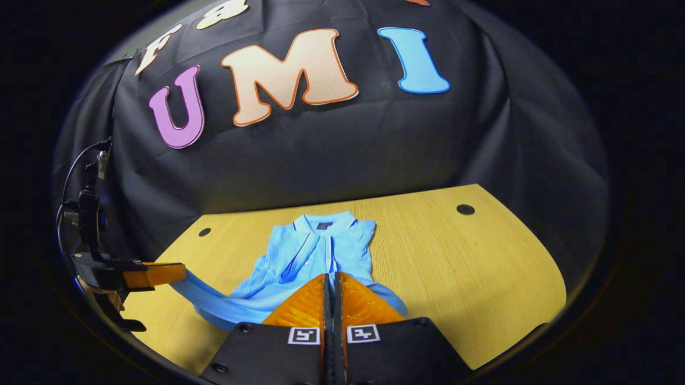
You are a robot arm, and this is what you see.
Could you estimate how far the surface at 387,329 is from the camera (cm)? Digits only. 5.9
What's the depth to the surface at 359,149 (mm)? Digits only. 501
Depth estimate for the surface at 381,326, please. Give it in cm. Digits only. 6.3
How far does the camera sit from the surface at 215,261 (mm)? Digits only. 359
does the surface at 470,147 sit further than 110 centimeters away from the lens no
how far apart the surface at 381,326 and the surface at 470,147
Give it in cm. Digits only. 66.5
